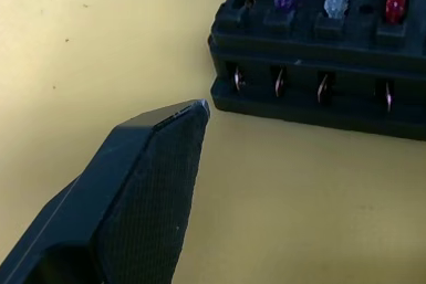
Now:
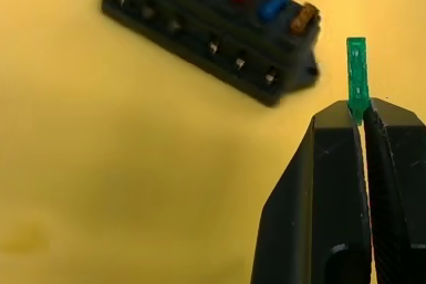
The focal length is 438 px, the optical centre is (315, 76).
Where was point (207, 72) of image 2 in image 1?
[387, 133]
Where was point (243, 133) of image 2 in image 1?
out of view
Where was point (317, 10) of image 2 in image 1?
out of view
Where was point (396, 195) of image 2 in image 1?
on the gripper
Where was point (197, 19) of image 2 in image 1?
[350, 68]
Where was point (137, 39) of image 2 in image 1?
[276, 124]
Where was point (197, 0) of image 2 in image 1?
[340, 42]
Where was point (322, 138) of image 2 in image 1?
on the gripper
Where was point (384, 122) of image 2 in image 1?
on the gripper
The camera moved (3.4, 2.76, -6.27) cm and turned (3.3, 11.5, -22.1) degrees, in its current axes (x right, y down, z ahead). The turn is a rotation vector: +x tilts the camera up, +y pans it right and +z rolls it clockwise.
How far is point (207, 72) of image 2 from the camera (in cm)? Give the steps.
Same point in image 1: (387, 133)
Lens distortion: small
With the camera's turn undone = (387, 133) rotated by (-3.3, -11.5, 22.1) degrees = (269, 164)
Parallax in y = 164 − 72 = 92 px
Pixels from centre = 164 − 76 = 88 px
Depth = (focal length × move down − pixels from centre × move ahead) / parallax = (438 × 2.76 − 88 × (-6.27)) / 92 = (1208.88 − (-551.76)) / 92 = 1760.64 / 92 = 19.1 cm
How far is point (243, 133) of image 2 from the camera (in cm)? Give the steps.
Same point in image 1: out of view, so can't triangulate
Depth ≈ 17.8 cm
